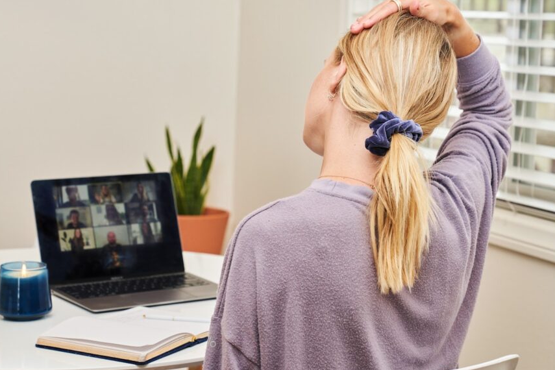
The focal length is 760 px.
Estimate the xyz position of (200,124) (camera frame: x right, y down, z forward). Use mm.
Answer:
(-296, -230, 2897)

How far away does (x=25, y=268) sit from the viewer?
4.82ft

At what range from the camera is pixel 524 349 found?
1.84 m

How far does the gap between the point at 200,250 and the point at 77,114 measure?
683 millimetres

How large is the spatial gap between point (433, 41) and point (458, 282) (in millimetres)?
365

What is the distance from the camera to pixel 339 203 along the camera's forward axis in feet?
3.48

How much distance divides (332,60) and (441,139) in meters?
1.12

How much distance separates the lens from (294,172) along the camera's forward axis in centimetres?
281

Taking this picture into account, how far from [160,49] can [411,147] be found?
2.05m

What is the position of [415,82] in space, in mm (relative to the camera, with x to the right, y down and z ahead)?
(201, -150, 1106)

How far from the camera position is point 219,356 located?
107 cm

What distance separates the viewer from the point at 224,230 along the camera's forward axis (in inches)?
112

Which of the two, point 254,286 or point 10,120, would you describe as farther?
point 10,120

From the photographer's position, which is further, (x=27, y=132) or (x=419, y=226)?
(x=27, y=132)

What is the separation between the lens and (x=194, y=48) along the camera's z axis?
302cm

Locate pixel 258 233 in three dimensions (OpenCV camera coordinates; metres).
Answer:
(-0.03, 0.07, 1.02)

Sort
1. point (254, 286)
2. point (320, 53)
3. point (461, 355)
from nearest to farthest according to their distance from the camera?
point (254, 286), point (461, 355), point (320, 53)

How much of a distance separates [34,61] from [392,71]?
6.37ft

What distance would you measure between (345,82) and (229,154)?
2.08 meters

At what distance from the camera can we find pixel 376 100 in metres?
1.08

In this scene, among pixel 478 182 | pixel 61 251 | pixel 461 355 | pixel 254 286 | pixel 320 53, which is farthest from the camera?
pixel 320 53

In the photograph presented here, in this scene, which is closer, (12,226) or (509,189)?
(509,189)

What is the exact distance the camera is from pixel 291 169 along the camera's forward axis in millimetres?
2818
